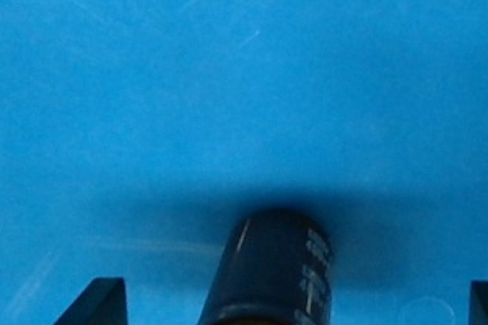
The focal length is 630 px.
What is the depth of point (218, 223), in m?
0.169
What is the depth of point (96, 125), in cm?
16.1
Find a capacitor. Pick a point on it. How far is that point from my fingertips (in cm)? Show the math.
Where the fingertips would meet: at (297, 321), depth: about 16.4 cm
Capacitor: at (262, 322), depth: about 12.6 cm
Forward = object depth - fingertip depth = 12.6 - 16.4 = -3.8 cm
Right of the fingertips: about -0.5 cm
Down from the fingertips: about -1.4 cm
Distance = sqrt(forward^2 + right^2 + down^2) = sqrt((-3.8)^2 + (-0.5)^2 + (-1.4)^2) = 4.1 cm
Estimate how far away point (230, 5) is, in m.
0.151
